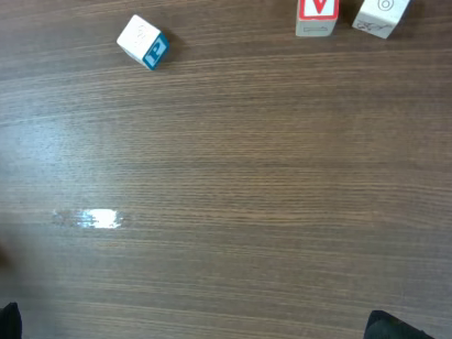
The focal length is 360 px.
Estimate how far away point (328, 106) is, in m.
0.310
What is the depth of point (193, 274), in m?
0.333
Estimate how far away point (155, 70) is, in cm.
34.3
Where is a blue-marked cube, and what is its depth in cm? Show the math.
Position in the image: (143, 41)
Edge pixels: (123, 29), (163, 55)
Size in pixels = √((163 - 123)² + (55 - 29)²) = 48 px
Physical size ≈ 4.1 cm
Depth = focal length × physical size / size in pixels = 360 × 4.1 / 48 = 30.7 cm
